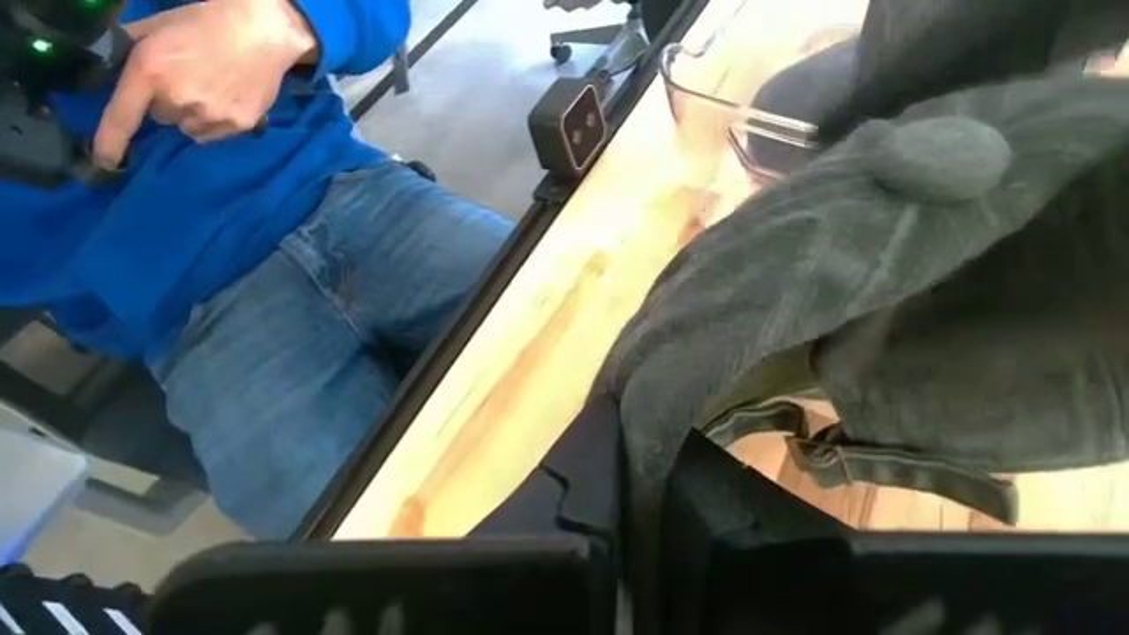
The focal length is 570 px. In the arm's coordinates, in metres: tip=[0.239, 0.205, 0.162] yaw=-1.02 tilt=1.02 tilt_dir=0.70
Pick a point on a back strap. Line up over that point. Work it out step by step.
Back strap: at (882, 463)
Spot straight below the gripper: (628, 415)
Offset right in the picture ≈ 0.050 m
Offset up in the picture ≈ -0.003 m
Picture right, in the arm's axes = (cos(yaw), sin(yaw)) = (cos(-1.02), sin(-1.02)) = (0.523, -0.852)
Picture up, in the arm's axes = (-sin(yaw), cos(yaw)) = (0.852, 0.523)
Move = offset right · picture right + offset up · picture up = 0.050 · (0.523, -0.852) + (-0.003) · (0.852, 0.523) = (0.024, -0.044) m
Goal = tip + move = (0.239, 0.205) + (0.024, -0.044) = (0.263, 0.161) m
Length of the move = √(0.024² + (-0.044)²) = 0.050 m
Already lined up (within 0.02 m)? 0.050 ≥ 0.02, so no
